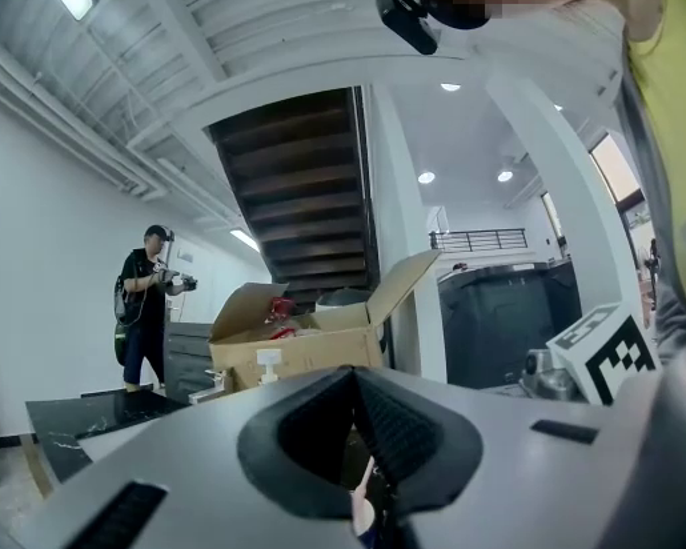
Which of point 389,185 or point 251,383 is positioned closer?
point 251,383

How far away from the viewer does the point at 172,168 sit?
5.012 feet

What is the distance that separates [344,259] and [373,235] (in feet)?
1.733

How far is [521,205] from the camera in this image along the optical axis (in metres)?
6.365

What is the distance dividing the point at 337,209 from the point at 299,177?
0.495 meters

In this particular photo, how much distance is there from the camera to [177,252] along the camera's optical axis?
2396 mm

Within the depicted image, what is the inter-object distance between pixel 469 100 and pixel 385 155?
4.298m

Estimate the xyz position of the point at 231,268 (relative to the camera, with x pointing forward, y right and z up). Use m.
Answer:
(3.741, -2.249, 0.112)

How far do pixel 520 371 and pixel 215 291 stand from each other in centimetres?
393.2

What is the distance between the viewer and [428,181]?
5861mm

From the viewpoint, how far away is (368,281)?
2668 millimetres

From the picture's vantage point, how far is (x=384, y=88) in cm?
104.2

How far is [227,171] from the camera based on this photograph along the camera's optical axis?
1625mm

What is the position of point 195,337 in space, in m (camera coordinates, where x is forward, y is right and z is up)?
(0.861, -0.744, -0.324)

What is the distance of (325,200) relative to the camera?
75.97 inches

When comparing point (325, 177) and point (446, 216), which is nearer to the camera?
point (325, 177)

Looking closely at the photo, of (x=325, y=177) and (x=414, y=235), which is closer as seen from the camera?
(x=414, y=235)

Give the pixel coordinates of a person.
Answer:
(141, 303)
